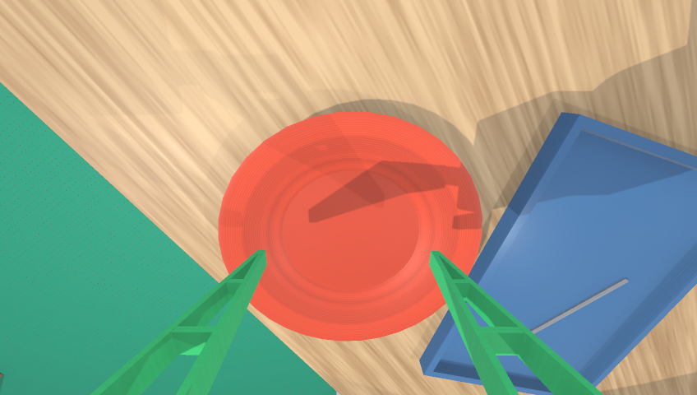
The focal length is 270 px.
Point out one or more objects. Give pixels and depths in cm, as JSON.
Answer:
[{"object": "tray", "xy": [584, 252], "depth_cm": 19.2}, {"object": "plate", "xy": [350, 224], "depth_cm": 17.5}]

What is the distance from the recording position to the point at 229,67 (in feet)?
0.463

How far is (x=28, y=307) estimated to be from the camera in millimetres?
1070

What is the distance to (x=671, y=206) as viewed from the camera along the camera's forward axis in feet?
0.590

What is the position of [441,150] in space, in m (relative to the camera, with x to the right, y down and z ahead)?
(0.050, -0.025, 0.145)

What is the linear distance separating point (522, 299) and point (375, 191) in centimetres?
14.8

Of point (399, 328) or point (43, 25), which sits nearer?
point (43, 25)

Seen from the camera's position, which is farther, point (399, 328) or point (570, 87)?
point (399, 328)

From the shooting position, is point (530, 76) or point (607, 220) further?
point (607, 220)

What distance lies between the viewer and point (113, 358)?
1.195m

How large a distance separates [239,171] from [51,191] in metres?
1.187

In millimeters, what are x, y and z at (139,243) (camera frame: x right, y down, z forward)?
(-760, 169, 979)

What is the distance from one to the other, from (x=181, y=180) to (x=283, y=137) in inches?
2.97

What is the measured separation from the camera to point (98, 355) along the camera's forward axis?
46.60 inches

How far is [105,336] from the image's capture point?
114.5cm

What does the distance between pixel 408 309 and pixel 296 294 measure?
0.080m

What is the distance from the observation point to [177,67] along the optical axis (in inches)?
5.53

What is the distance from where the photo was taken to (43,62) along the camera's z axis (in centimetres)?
13.7
